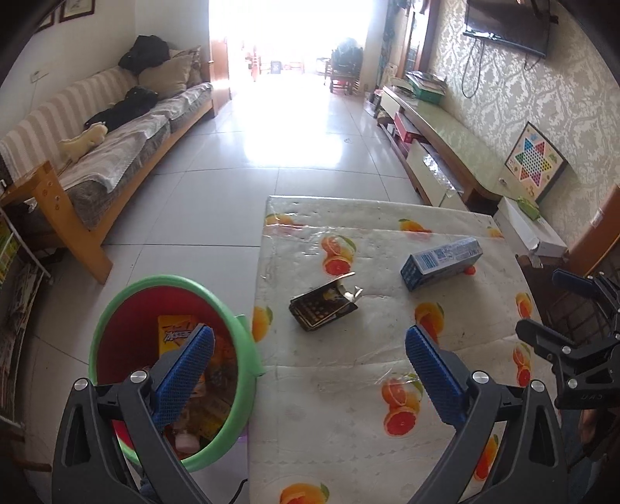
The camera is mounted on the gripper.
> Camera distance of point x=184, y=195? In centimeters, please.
109.8 cm
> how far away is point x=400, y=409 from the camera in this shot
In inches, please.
8.9 in
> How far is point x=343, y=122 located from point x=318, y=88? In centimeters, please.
140.4 cm
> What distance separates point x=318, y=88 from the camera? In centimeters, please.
265.3 cm
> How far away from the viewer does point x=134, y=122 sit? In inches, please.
36.3 in
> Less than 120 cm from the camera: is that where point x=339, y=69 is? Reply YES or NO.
NO
